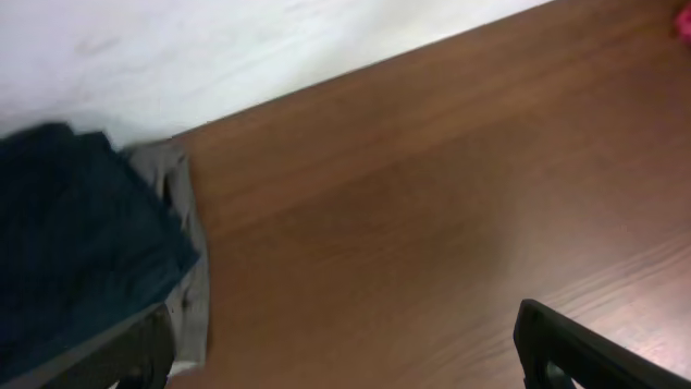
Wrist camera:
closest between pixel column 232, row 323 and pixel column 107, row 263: pixel column 107, row 263
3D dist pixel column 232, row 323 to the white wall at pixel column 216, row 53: 0.299m
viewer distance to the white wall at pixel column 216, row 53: 0.371m
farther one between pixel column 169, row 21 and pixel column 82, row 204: pixel column 82, row 204
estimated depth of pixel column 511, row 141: 0.494m
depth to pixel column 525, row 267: 0.443m
